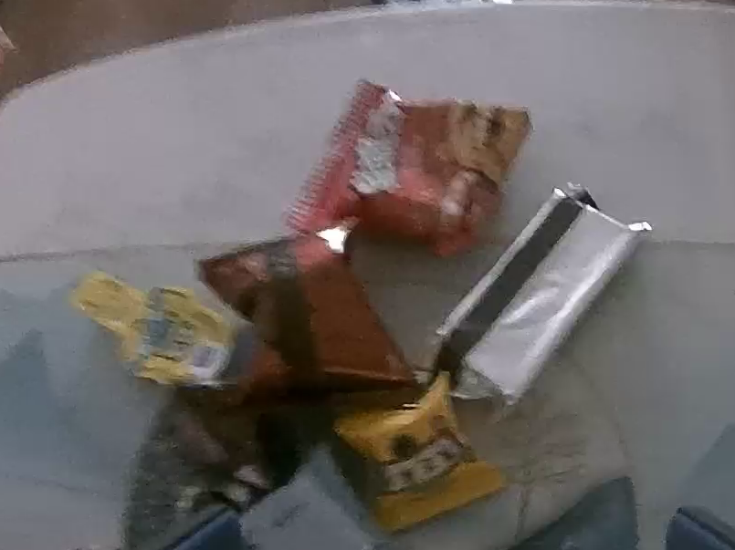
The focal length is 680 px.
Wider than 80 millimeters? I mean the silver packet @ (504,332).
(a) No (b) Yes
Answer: a
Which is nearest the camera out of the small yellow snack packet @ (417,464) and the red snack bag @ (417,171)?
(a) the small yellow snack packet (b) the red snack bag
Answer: a
